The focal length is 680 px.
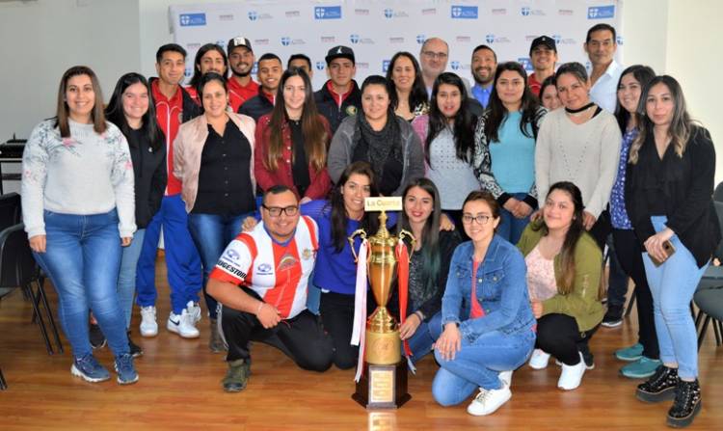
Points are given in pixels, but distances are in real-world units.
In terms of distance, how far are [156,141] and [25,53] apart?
478 cm

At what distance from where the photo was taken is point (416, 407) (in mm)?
2986

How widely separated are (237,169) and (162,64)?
2.57 feet

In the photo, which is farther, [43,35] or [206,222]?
[43,35]

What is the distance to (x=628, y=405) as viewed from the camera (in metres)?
2.99

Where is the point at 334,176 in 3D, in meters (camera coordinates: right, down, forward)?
(-0.14, -0.20, 3.49)

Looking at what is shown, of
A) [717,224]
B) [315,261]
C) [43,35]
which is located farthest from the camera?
[43,35]

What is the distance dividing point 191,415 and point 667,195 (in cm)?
224

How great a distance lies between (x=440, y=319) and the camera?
3260 millimetres

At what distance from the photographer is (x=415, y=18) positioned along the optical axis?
569 centimetres

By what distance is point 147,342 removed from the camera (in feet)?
12.6

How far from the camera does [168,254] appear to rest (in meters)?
3.96

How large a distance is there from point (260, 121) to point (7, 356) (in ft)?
6.09

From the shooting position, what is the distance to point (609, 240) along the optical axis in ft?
14.2

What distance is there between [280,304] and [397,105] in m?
1.42

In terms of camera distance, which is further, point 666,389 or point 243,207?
point 243,207

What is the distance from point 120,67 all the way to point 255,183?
4.20 metres

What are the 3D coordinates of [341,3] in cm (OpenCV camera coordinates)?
(-17, -179, 570)

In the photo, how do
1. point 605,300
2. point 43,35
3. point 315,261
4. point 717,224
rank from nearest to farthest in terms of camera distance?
point 717,224 → point 315,261 → point 605,300 → point 43,35

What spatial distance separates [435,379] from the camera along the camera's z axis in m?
3.04

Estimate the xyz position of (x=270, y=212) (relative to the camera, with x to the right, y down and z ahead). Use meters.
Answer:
(-0.41, -0.01, 3.07)

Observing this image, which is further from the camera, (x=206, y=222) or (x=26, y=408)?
(x=206, y=222)

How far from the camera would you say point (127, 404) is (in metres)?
3.02
